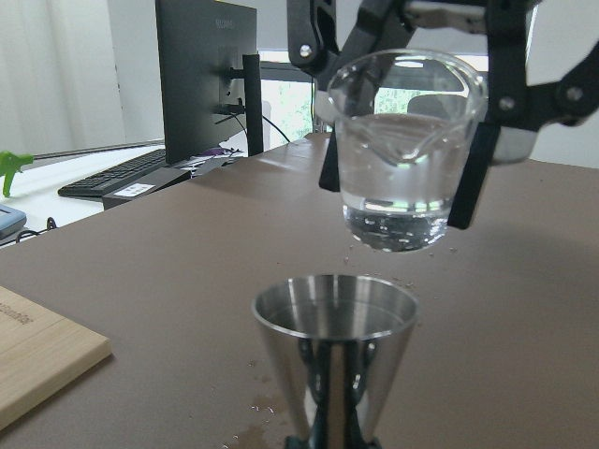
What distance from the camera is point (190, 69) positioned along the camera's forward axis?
0.894 m

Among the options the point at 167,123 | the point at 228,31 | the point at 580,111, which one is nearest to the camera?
the point at 580,111

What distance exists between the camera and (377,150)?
148mm

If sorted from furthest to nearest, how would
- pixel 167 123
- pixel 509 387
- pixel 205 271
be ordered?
pixel 167 123 > pixel 205 271 > pixel 509 387

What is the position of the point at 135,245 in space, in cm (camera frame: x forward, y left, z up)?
(60.9, 23.0, -2.6)

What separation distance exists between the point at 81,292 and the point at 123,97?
6.561ft

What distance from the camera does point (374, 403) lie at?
0.110m

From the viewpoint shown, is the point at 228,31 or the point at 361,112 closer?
the point at 361,112

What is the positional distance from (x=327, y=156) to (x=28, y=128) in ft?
9.127

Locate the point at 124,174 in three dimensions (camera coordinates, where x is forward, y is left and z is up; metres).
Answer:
(1.172, 0.474, 0.142)

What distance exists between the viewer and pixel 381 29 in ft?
0.564

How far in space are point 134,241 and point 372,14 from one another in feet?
1.750

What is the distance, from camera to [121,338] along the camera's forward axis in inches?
16.61

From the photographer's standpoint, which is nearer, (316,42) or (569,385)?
(316,42)

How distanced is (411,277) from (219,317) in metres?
0.241

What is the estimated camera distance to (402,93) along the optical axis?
147 mm

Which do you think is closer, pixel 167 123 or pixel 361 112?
pixel 361 112

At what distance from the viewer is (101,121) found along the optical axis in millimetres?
2316

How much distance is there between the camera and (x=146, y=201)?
2.531 ft

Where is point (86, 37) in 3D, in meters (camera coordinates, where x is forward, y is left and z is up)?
(2.163, 1.064, 0.944)

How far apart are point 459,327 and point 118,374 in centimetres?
32.8

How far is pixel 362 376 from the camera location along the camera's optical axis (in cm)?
10.6

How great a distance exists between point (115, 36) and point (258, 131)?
146.4cm
